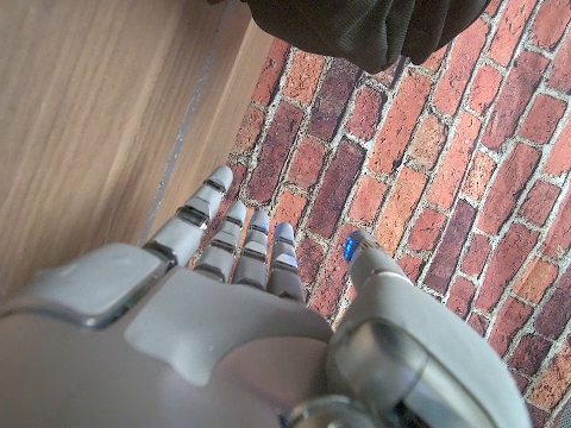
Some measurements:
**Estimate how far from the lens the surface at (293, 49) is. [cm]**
51.0

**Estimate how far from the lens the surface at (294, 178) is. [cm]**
53.6

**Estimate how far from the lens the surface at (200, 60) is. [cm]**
22.5

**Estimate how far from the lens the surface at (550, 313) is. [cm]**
60.3

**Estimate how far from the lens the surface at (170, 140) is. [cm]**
22.5

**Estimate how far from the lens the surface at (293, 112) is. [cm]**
52.1

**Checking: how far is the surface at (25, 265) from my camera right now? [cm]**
11.8

